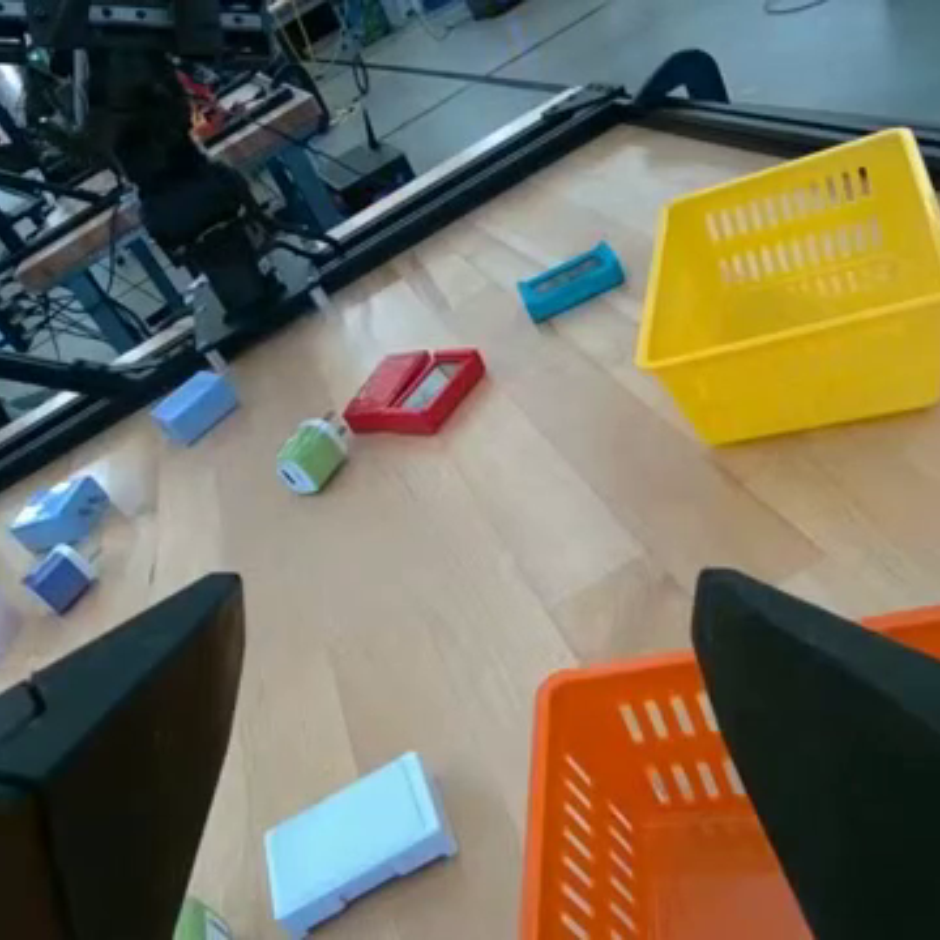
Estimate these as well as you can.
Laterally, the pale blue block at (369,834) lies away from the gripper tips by 21 millimetres left.
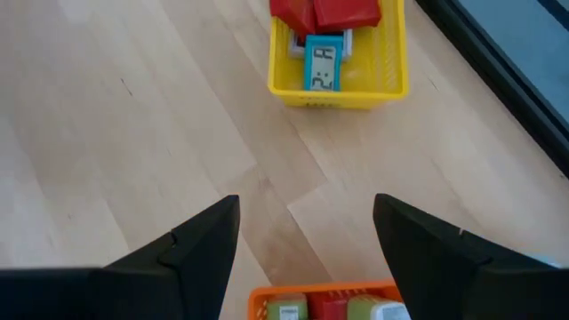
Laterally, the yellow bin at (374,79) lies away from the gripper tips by 79 millimetres right.
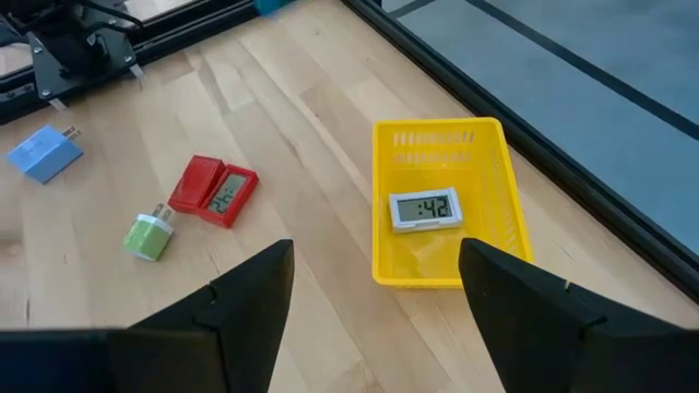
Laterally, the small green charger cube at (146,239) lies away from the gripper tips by 195 millimetres left.
